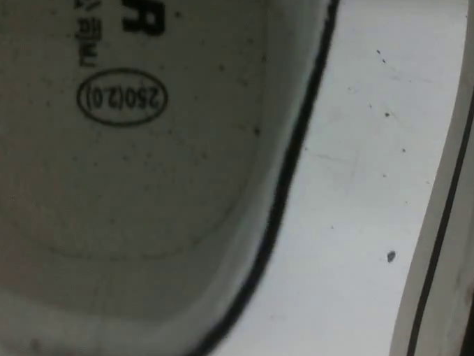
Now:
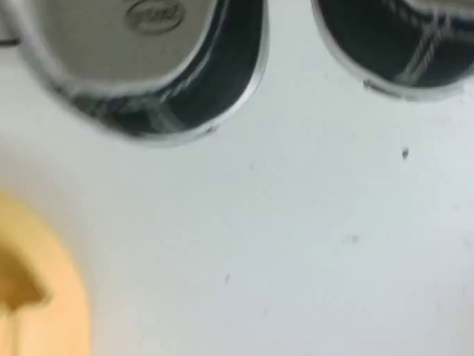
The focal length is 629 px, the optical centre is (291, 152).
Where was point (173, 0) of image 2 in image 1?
[153, 78]
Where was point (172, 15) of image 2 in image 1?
[148, 101]
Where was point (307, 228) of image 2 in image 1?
[252, 335]
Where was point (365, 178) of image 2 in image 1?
[329, 278]
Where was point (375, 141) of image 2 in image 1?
[346, 234]
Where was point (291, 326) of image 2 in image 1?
out of view
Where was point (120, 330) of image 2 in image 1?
out of view
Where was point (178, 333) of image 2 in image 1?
out of view
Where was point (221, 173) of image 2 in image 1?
hidden
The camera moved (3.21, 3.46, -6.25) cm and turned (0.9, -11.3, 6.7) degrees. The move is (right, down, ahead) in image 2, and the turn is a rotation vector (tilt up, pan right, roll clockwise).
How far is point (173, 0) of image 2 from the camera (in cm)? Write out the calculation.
Match in image 1: (153, 78)
Lens distortion: small
Corrected for the turn = (153, 78) rotated by (-0.9, 11.3, -6.7) degrees = (272, 99)
Parallax in x = 272 − 173 = 99 px
Pixels from centre = 272 − 291 = -19 px
Depth = (focal length × move right − pixels from centre × move ahead) ÷ parallax = (629 × 3.21 − (-19) × (-6.25)) ÷ 99 = (2019.09 − 118.75) ÷ 99 = 1900.34 ÷ 99 = 19.2 cm
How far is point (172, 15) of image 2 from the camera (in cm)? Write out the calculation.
Match in image 1: (148, 101)
Lens distortion: small
Corrected for the turn = (148, 101) rotated by (-0.9, 11.3, -6.7) degrees = (270, 122)
Parallax in y = 122 − 15 = 107 px
Pixels from centre = 122 − 152 = -30 px
Depth = (focal length × move down − pixels from centre × move ahead) ÷ parallax = (629 × 3.46 − (-30) × (-6.25)) ÷ 107 = (2176.34 − 187.5) ÷ 107 = 1988.84 ÷ 107 = 18.6 cm
